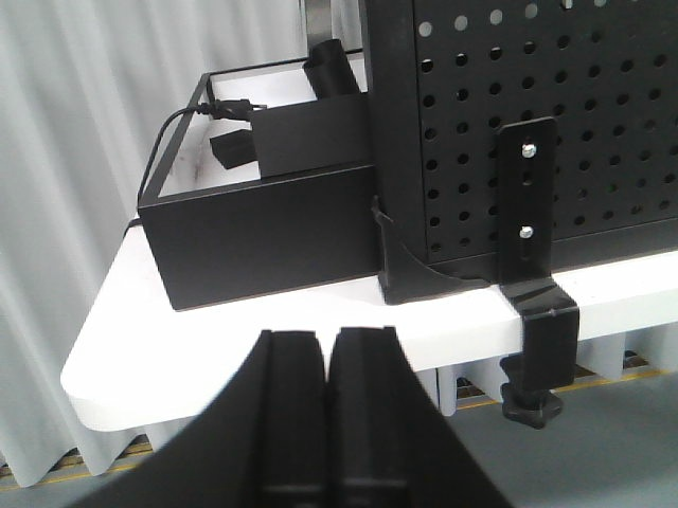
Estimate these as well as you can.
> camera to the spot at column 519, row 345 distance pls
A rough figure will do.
The spot at column 519, row 345 sits 28 centimetres from the camera.
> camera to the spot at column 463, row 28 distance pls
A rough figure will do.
The spot at column 463, row 28 sits 23 centimetres from the camera.
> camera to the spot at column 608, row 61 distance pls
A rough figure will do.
The spot at column 608, row 61 sits 24 centimetres from the camera.
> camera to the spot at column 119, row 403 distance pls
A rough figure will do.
The spot at column 119, row 403 sits 27 centimetres from the camera.
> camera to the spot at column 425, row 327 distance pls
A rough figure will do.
The spot at column 425, row 327 sits 28 centimetres from the camera.
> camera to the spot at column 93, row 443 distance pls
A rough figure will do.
The spot at column 93, row 443 sits 122 centimetres from the camera.
